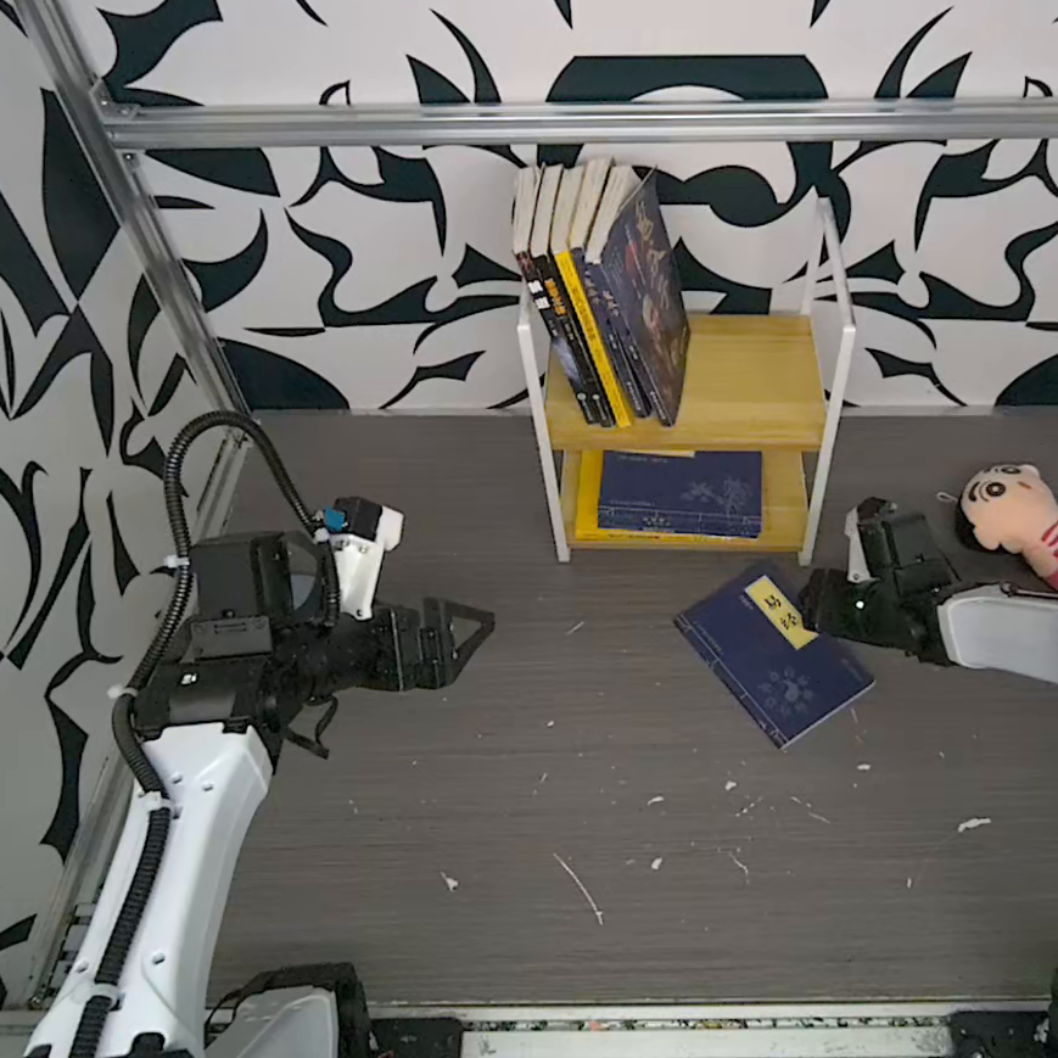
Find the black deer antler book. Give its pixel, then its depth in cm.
(578, 346), 86.0 cm
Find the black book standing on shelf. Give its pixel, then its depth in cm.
(531, 266), 80.0 cm
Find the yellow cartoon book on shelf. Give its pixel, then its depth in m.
(589, 524), 1.063 m
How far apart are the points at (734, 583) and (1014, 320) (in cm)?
51.6
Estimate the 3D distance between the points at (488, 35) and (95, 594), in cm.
70.3
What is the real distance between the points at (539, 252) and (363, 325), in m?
0.487
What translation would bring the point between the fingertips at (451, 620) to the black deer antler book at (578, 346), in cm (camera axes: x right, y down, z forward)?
10.6, -24.7, 6.6
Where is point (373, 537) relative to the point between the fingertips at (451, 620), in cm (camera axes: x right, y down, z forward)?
-4.5, -7.4, -7.6
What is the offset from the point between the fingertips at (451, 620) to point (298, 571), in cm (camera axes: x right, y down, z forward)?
-8.2, -5.1, -13.5
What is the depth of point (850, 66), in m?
0.936
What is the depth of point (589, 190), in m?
0.859
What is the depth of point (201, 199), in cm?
104.1
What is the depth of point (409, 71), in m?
0.935
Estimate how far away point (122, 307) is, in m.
1.054
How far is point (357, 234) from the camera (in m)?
1.071
